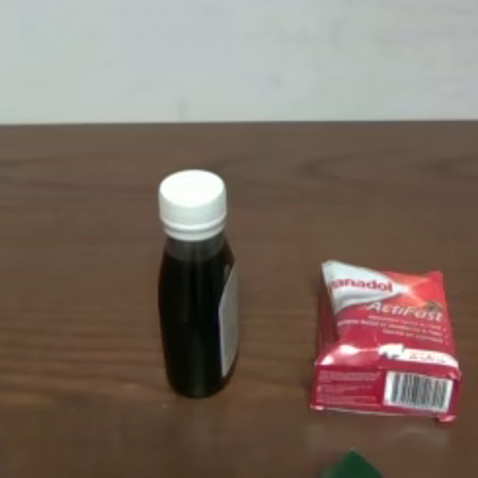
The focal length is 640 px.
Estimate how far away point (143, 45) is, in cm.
57.5
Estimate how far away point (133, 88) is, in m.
0.597
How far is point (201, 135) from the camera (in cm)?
59.8
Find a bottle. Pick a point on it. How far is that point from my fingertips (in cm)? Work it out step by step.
Where the fingertips would meet: at (269, 430), depth: about 9.5 cm
Bottle: at (199, 264), depth: about 28.3 cm
Ahead = object depth - fingertip depth = 28.3 - 9.5 = 18.8 cm
Right of the fingertips: about -3.3 cm
Down from the fingertips: about -0.8 cm
Straight-line distance = sqrt(ahead^2 + right^2 + down^2) = sqrt(18.8^2 + (-3.3)^2 + (-0.8)^2) = 19.1 cm
